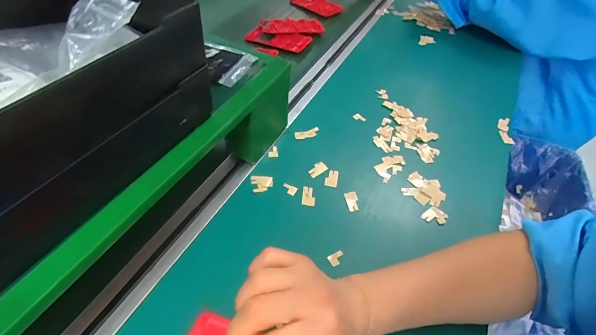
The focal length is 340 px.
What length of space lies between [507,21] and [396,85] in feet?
0.809

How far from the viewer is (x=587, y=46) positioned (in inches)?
25.13

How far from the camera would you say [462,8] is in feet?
2.252

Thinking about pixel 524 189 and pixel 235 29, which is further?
pixel 235 29

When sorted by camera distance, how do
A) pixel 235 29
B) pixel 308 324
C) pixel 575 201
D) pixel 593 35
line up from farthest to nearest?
pixel 235 29, pixel 575 201, pixel 593 35, pixel 308 324

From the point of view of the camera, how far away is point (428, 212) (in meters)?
0.409

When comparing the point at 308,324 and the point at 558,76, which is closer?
the point at 308,324

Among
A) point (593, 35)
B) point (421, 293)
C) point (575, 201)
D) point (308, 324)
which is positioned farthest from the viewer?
point (575, 201)

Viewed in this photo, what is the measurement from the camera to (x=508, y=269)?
301mm

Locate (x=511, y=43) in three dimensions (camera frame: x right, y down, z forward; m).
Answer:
(0.433, -0.251, 0.678)

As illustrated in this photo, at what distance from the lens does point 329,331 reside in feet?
0.712

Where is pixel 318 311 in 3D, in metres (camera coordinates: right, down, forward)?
(0.014, 0.094, 0.219)

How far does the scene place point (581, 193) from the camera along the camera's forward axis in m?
0.700

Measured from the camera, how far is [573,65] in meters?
0.664

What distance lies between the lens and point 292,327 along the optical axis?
214 millimetres

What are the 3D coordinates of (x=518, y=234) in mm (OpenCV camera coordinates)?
(211, 64, 320)

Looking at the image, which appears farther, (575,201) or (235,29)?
(235,29)

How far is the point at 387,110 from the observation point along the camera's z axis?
536 mm

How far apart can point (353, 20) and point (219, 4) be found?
0.614 meters

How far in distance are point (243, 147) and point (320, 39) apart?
381mm

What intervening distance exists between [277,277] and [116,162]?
0.716ft

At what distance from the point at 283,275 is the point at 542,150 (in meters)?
0.738

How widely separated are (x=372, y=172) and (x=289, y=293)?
10.31 inches
